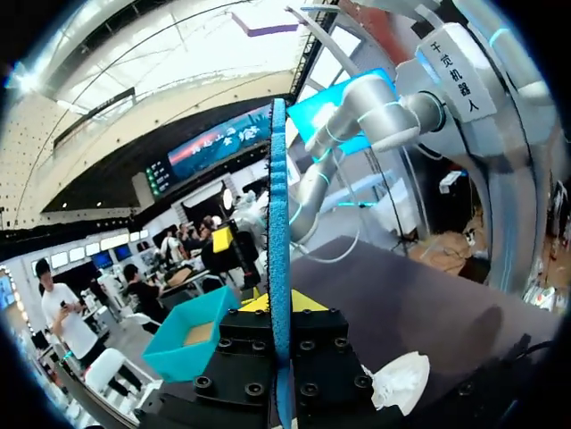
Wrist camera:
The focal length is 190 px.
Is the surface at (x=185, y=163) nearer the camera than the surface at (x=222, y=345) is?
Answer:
no
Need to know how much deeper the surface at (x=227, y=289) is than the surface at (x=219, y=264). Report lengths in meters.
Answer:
0.362
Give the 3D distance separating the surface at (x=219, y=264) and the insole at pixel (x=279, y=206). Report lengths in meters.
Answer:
0.318
